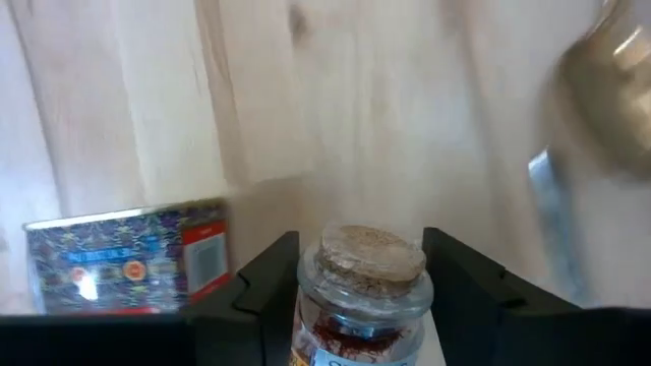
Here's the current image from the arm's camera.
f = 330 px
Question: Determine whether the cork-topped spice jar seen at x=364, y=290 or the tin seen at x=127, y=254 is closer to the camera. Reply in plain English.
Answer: The cork-topped spice jar is the nearer one.

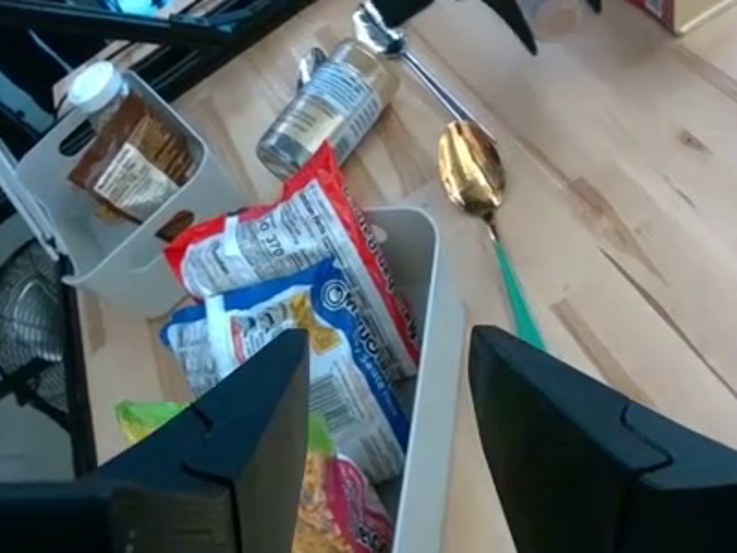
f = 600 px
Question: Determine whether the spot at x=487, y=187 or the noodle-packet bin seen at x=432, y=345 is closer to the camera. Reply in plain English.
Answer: The noodle-packet bin seen at x=432, y=345 is the nearer one.

